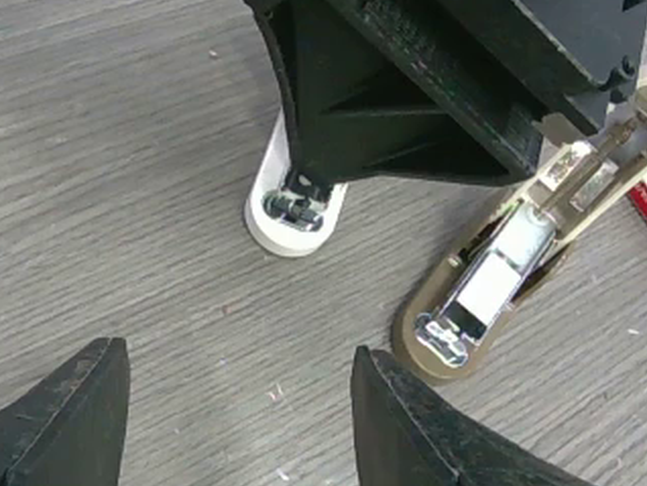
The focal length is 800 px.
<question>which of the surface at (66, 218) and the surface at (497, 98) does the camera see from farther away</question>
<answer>surface at (66, 218)</answer>
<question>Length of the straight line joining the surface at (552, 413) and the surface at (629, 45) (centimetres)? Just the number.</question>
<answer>13.4</answer>
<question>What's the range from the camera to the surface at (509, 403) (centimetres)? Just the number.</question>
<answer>25.0</answer>
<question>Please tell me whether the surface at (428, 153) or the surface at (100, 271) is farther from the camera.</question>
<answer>surface at (100, 271)</answer>
